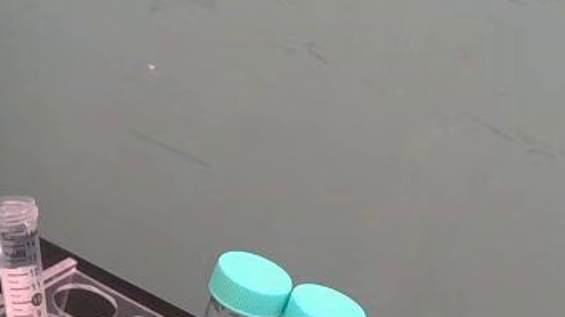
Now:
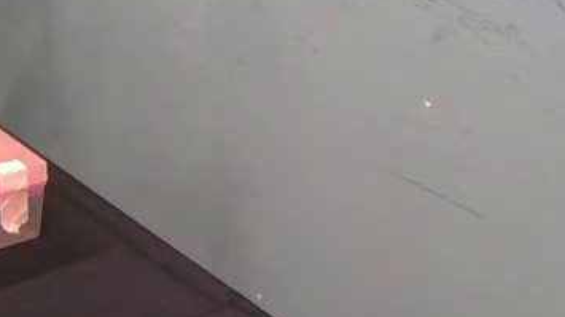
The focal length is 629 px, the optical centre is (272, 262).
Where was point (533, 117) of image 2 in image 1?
[235, 76]
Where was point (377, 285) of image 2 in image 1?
[122, 235]
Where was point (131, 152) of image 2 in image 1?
out of view
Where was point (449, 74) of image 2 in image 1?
[166, 40]
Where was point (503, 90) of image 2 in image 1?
[210, 54]
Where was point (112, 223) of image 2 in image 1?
out of view
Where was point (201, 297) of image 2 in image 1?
out of view
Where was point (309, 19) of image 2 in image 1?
out of view
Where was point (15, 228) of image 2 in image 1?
out of view
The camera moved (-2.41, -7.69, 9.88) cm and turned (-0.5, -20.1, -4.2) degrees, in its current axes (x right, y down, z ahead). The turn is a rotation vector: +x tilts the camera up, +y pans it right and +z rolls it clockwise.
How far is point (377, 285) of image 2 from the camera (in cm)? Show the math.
In image 1: (122, 235)
Lens distortion: small
Corrected for the turn = (122, 235) rotated by (0.5, 20.1, 4.2) degrees = (348, 227)
Parallax in y = 227 - 285 = -58 px
Pixels from centre = 227 - 262 = -35 px
Depth = (focal length * move down - pixels from centre * move ahead) / parallax = (629 * (-7.69) - (-35) * 9.88) / (-58) = (-4837.01 - (-345.8)) / (-58) = -4491.21 / (-58) = 77.4 cm
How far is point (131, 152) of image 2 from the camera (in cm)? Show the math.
In image 1: out of view, so can't triangulate
Estimated depth ~ 95.2 cm
